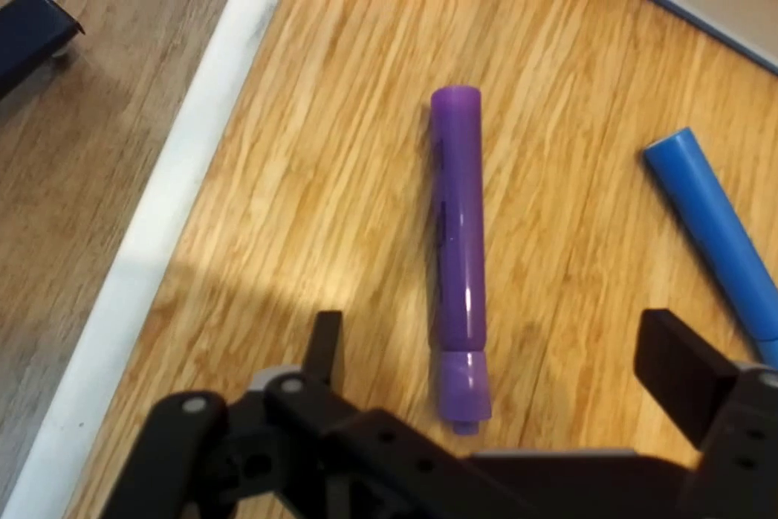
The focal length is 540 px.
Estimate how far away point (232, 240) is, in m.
0.185
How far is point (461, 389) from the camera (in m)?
0.185
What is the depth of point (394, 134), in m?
0.203
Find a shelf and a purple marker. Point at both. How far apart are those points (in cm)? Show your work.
Shelf: pixel (235, 316), depth: about 18.3 cm
Purple marker: pixel (461, 245), depth: about 18.8 cm
Difference in the image plane: about 8.0 cm
Depth difference = 18.8 - 18.3 = 0.5 cm
Distance = sqrt(difference in the image plane^2 + depth difference^2) = sqrt(8.0^2 + 0.5^2) = 8.0 cm
